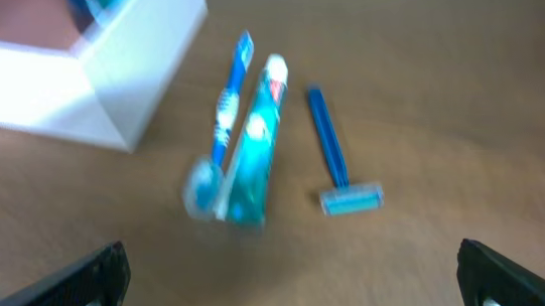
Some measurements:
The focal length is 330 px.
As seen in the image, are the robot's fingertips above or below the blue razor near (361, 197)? Below
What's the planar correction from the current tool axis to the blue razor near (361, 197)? Right by 51 mm / down by 57 mm
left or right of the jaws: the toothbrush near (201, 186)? Left
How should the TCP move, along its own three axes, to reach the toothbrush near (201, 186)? Left by 56 mm / down by 47 mm / forward by 113 mm
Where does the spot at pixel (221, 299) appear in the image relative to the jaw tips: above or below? Below
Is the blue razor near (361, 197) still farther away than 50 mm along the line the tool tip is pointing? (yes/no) Yes
